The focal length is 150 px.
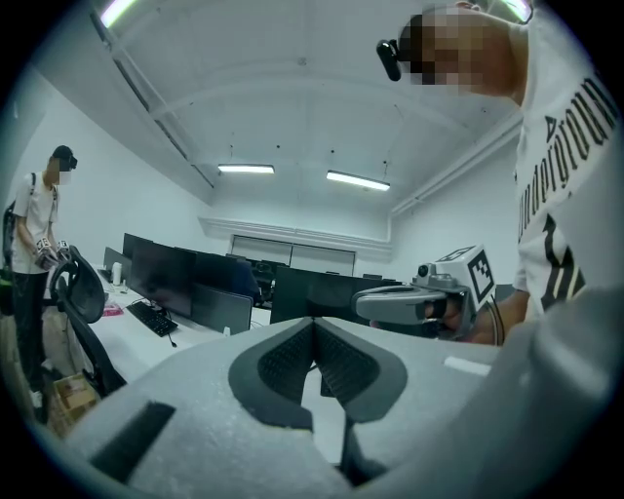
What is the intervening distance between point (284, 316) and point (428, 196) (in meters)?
3.413

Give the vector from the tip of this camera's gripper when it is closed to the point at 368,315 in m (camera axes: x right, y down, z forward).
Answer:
(0.054, 0.024, 0.038)

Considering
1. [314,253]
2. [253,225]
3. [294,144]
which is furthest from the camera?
[314,253]

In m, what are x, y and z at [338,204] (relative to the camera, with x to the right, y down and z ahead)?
(0.730, -1.107, 3.819)

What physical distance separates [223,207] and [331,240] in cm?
321.1

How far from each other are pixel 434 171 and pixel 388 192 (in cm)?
123.9

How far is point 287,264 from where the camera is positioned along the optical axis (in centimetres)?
403.7

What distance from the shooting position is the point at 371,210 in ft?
12.437

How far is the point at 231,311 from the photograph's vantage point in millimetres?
746

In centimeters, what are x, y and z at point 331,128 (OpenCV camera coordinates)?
(34.4, -197.7, 207.9)

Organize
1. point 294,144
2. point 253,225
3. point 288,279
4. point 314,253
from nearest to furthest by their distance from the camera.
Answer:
point 288,279 → point 294,144 → point 253,225 → point 314,253

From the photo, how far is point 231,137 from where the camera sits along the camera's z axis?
2.387m

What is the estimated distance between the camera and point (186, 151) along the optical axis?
256.9 centimetres

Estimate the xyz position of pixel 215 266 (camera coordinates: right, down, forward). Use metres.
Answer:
(-0.679, 0.151, 0.936)

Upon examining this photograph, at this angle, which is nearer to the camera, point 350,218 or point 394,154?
point 394,154

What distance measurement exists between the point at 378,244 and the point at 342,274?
127.7 centimetres

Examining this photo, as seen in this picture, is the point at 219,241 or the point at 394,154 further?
the point at 219,241

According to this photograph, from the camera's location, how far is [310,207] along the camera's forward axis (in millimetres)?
3820

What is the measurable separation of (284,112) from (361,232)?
10.180 feet

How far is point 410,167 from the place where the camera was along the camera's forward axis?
2.445 meters

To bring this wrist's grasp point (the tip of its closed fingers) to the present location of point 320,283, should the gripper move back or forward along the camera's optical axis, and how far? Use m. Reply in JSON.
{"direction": "forward", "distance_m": 0.496}

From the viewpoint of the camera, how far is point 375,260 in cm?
383.3

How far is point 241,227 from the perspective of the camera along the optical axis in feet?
11.969

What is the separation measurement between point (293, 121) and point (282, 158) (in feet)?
3.180

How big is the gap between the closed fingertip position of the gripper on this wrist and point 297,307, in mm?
525

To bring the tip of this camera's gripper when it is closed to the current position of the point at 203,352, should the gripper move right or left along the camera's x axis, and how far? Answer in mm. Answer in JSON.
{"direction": "left", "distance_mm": 59}
